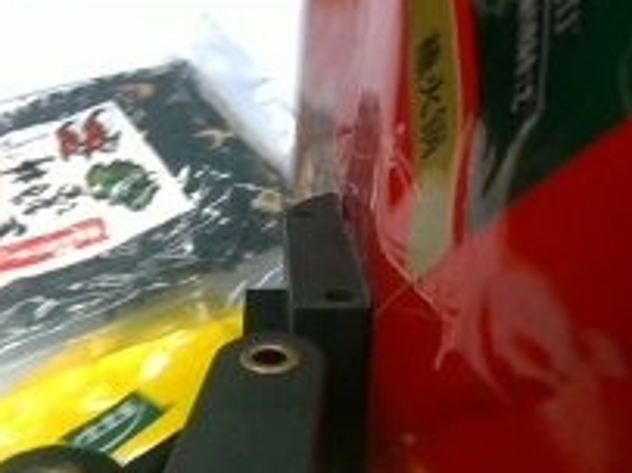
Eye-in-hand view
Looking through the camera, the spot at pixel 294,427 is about 7 centimetres away.
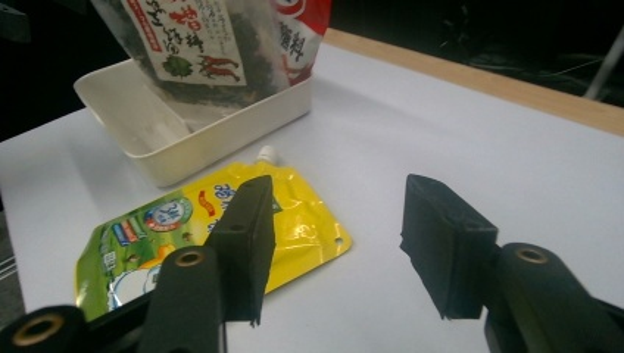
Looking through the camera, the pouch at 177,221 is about 28 centimetres away.
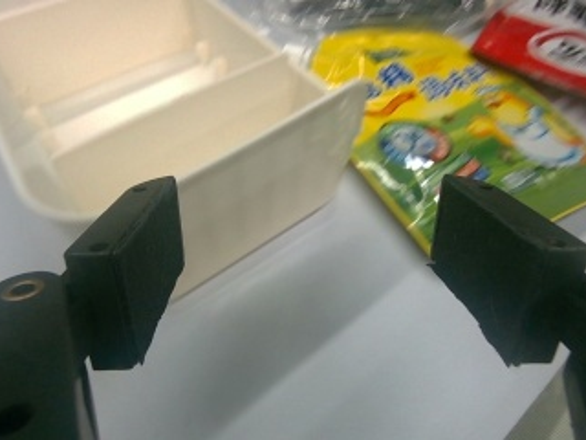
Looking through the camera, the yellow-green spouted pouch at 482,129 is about 24 centimetres away.
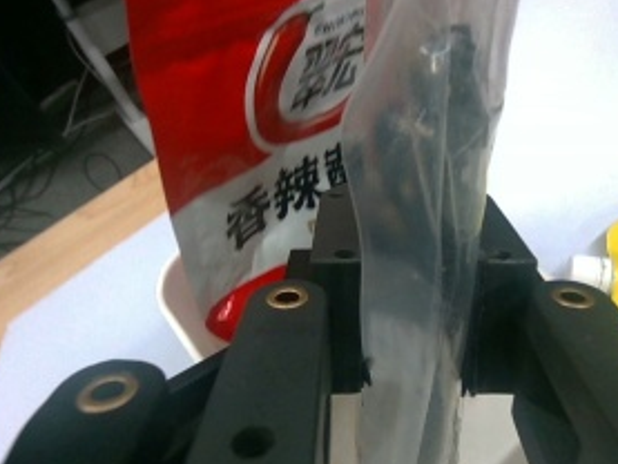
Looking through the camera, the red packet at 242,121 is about 17 centimetres away.
